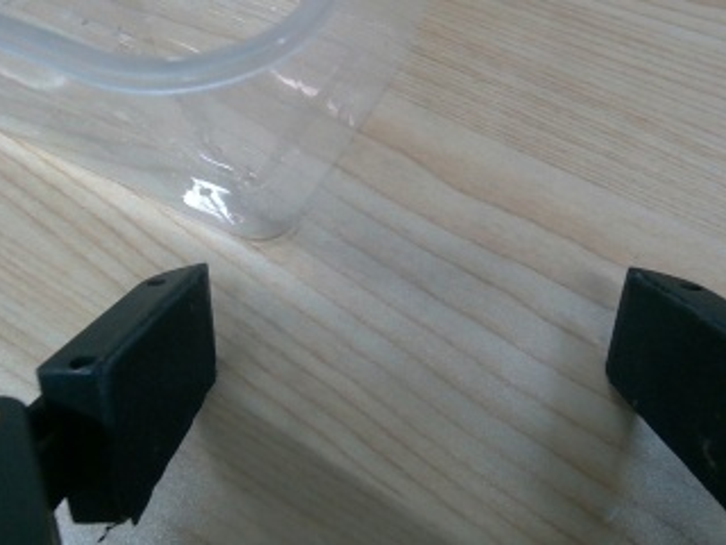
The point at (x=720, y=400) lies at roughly 0.066 m from the camera.
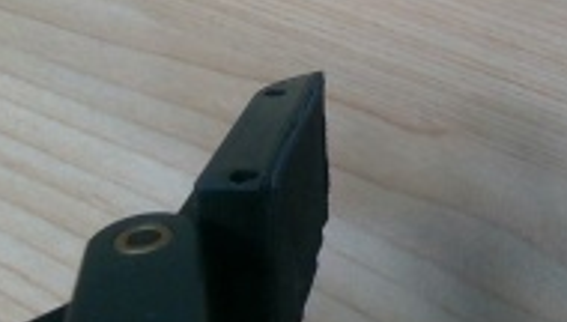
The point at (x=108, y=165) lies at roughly 0.158 m from the camera.
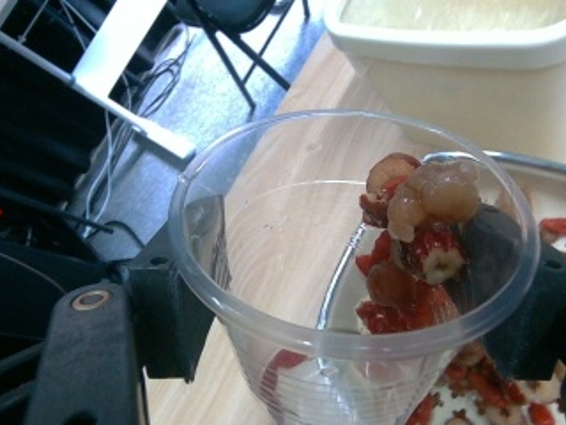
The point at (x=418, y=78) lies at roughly 0.237 m from the camera.
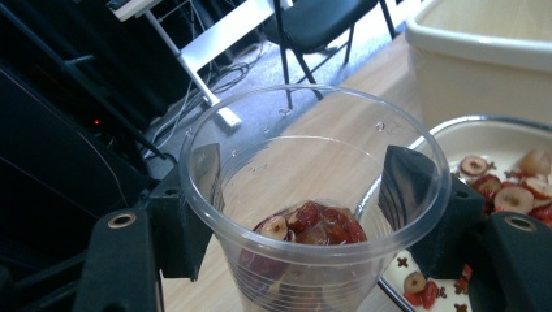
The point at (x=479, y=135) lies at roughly 0.194 m from the camera.
